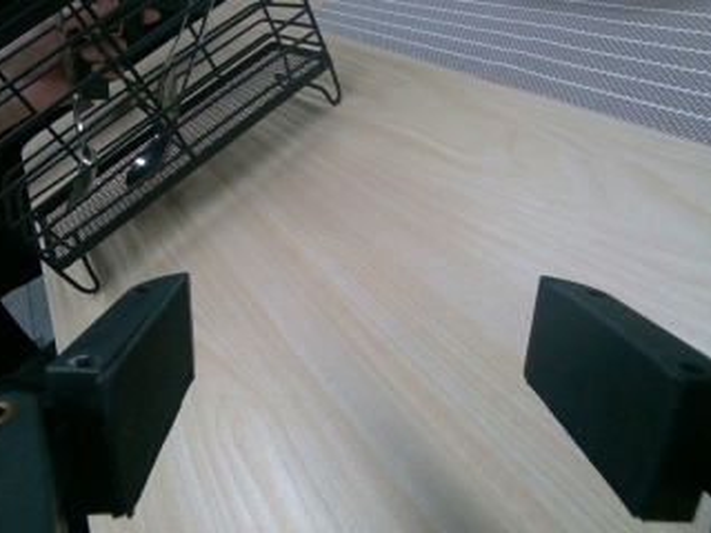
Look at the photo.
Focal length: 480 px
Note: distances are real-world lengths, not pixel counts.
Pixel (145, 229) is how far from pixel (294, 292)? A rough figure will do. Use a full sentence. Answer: In the real scene, pixel (294, 292) and pixel (145, 229) are separated by 14 centimeters, point to point.
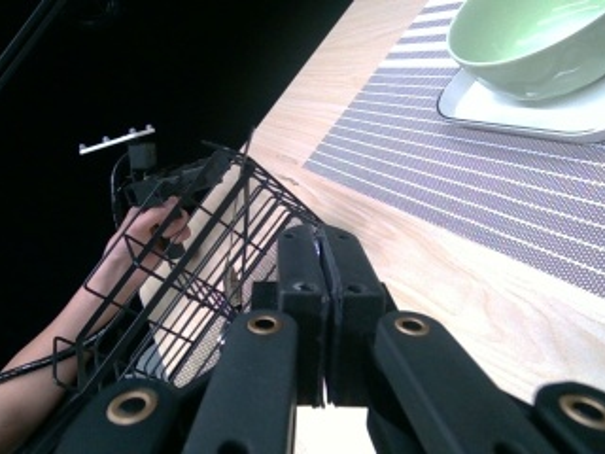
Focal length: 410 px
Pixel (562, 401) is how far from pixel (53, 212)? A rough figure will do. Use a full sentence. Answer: In the real scene, pixel (53, 212) and pixel (562, 401) are separated by 124 centimeters, point to point.
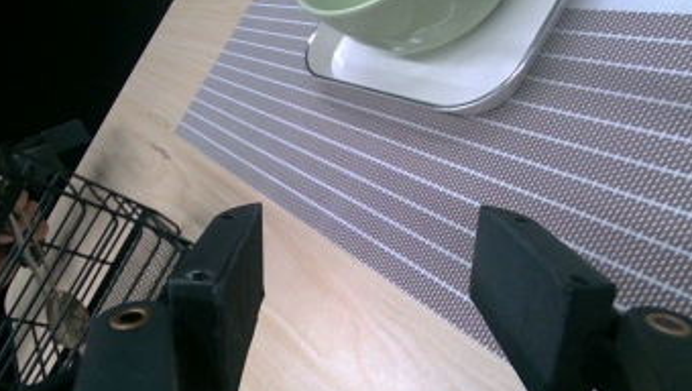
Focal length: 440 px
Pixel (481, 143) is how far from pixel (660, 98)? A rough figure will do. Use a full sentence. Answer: In the real scene, pixel (660, 98) and pixel (481, 143) are separated by 7 centimeters, point to point.
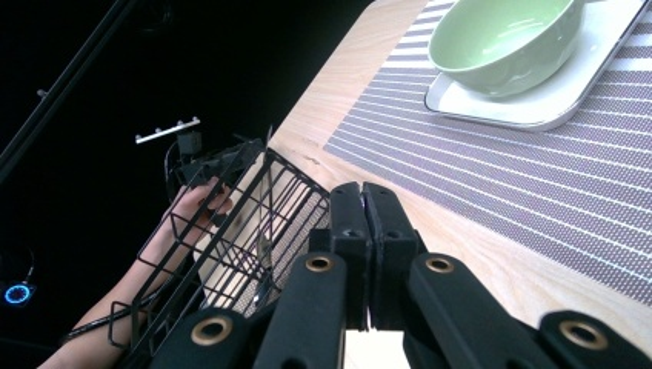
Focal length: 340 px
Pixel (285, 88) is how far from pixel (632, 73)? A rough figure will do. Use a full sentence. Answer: In the real scene, pixel (632, 73) and pixel (285, 88) are separated by 111 centimeters, point to point.
